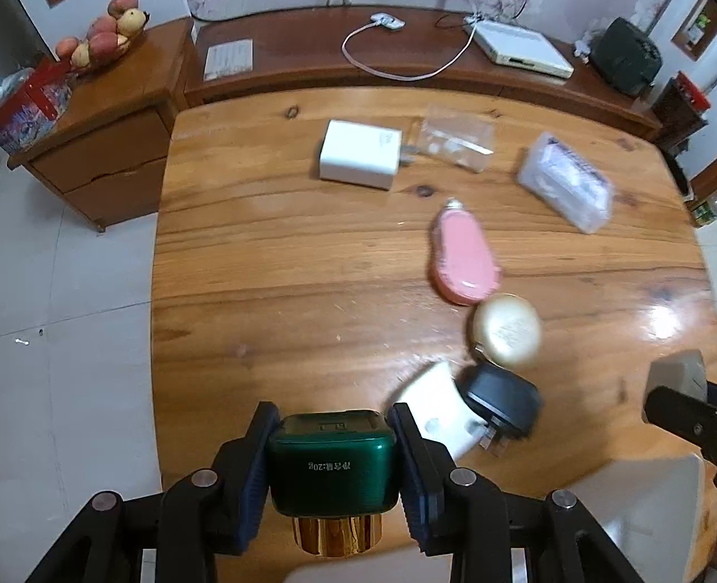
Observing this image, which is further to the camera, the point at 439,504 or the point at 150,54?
the point at 150,54

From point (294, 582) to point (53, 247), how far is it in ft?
4.441

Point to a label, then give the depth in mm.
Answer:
(566, 179), 246 mm

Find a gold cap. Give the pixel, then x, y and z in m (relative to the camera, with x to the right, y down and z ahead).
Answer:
(337, 536), at (-0.005, 0.073, 0.084)

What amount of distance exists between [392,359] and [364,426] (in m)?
0.125

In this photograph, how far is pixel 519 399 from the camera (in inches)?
7.66

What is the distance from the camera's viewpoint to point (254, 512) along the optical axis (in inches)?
2.75

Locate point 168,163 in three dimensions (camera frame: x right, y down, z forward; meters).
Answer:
(-0.161, -0.116, 0.253)

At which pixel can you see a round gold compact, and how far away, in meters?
(507, 331), 0.214 meters

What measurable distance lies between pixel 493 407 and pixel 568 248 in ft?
0.541

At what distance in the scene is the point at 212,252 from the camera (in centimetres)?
23.0

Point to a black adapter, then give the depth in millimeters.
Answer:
[502, 401], 194 millimeters

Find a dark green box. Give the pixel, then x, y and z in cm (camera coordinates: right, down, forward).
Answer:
[332, 464], at (-0.7, 4.6, 8.5)

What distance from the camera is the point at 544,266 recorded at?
25.3cm

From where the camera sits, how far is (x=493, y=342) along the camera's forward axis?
0.692 ft

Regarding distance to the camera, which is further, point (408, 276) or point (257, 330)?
point (408, 276)

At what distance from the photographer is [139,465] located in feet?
2.324

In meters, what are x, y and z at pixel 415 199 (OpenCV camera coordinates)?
(0.044, -0.071, 0.259)

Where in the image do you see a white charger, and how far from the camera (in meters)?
(359, 154), 0.235 meters

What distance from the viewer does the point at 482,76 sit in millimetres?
775

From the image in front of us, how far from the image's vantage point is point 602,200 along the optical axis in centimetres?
24.6

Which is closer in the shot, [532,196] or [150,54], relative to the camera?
[532,196]

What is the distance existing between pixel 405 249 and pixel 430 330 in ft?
0.196
